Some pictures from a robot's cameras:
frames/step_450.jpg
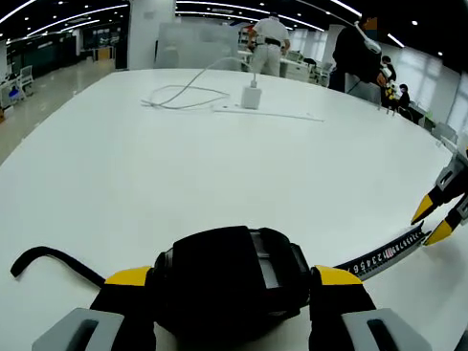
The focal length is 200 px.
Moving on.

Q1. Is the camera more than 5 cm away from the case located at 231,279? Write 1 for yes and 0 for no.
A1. 1

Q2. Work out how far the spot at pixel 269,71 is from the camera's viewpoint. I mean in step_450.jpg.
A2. 267.2 cm

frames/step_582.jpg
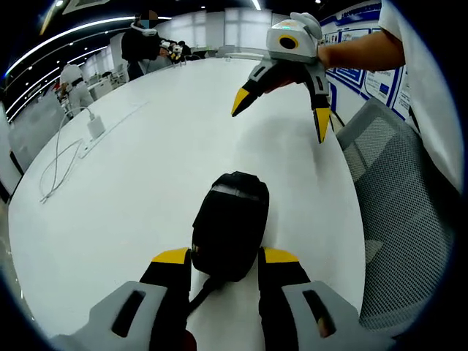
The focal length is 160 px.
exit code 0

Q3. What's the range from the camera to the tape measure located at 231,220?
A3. 8.3 cm

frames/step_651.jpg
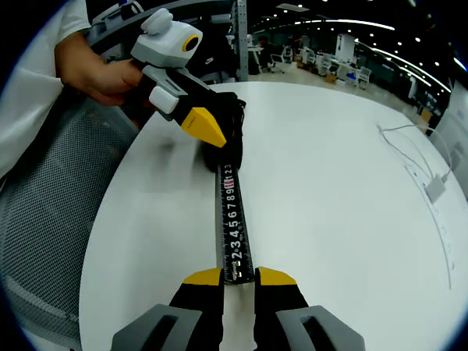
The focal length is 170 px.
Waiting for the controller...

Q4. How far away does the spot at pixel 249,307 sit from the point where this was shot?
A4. 10.4 cm

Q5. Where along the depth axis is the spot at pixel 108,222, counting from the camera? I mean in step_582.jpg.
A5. 15.7 cm

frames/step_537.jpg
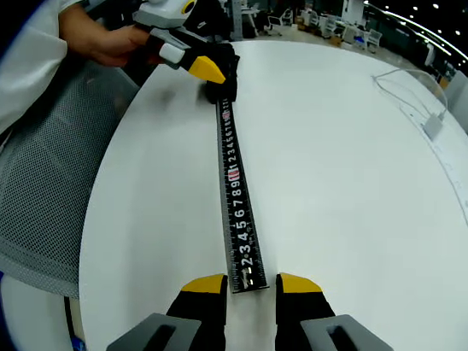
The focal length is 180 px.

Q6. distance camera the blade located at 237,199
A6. 14.5 cm

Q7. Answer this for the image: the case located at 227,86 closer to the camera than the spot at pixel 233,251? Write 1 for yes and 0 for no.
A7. 0

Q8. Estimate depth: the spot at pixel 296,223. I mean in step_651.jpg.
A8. 15.6 cm

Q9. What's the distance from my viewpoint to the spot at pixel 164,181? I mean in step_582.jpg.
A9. 20.7 cm

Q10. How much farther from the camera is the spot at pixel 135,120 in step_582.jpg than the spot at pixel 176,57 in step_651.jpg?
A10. 18.1 cm

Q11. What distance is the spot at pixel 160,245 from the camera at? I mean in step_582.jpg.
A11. 14.8 cm

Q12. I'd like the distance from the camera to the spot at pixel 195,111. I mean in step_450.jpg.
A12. 41.1 cm

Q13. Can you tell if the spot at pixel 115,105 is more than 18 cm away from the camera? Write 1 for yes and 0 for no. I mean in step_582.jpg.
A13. 1

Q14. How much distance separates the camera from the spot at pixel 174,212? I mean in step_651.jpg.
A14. 17.1 cm

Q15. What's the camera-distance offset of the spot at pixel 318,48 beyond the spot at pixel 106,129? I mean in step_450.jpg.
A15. 477.8 cm

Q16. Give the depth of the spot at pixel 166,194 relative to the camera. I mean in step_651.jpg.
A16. 18.9 cm

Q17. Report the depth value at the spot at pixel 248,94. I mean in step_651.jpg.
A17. 40.5 cm

